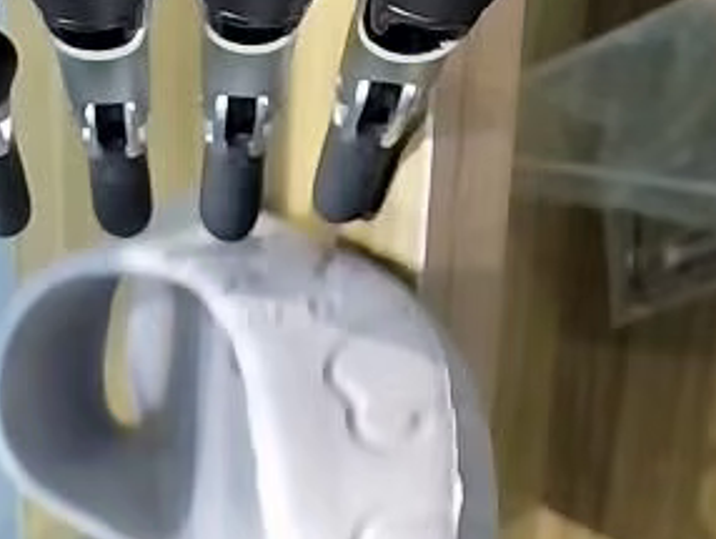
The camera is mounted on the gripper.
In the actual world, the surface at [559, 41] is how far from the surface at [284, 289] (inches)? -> 11.9 inches
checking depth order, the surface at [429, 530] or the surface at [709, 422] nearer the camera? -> the surface at [429, 530]
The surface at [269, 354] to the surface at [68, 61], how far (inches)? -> 2.3 inches
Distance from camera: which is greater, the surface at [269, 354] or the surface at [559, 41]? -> the surface at [559, 41]
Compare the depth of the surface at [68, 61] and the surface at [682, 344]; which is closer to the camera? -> the surface at [68, 61]
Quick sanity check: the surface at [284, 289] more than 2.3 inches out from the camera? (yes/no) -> yes
